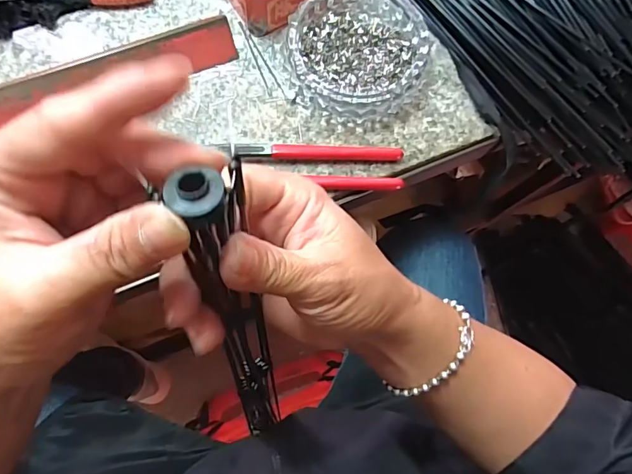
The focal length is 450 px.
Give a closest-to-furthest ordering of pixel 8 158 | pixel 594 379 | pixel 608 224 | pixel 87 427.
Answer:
pixel 8 158 → pixel 87 427 → pixel 594 379 → pixel 608 224

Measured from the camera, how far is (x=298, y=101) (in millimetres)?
400

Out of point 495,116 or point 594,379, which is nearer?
point 495,116

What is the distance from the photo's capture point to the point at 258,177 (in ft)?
0.62

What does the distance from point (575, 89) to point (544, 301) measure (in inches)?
33.68

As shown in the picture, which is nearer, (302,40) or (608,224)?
(302,40)

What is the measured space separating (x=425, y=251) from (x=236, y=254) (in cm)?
39.6

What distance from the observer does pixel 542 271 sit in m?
1.13

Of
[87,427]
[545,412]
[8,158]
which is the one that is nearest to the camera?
[8,158]

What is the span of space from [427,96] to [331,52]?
94 millimetres

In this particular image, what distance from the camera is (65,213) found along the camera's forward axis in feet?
0.51

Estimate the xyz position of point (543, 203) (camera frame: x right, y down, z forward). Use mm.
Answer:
(634, -95, 1331)

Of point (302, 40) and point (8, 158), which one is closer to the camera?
point (8, 158)

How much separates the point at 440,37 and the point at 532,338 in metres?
0.92

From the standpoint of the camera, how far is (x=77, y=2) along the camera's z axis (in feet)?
1.32

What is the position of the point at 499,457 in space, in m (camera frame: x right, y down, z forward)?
(0.105, 0.128, 0.270)

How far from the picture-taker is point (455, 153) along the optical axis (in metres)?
0.41

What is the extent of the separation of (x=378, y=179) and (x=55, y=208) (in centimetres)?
27.3

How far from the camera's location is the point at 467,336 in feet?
0.81

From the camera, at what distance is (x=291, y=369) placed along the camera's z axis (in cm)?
92.4

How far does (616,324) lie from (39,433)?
1190mm

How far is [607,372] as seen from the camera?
1084 millimetres

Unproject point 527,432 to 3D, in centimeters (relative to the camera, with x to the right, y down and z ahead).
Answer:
(11.6, 10.9, 26.0)
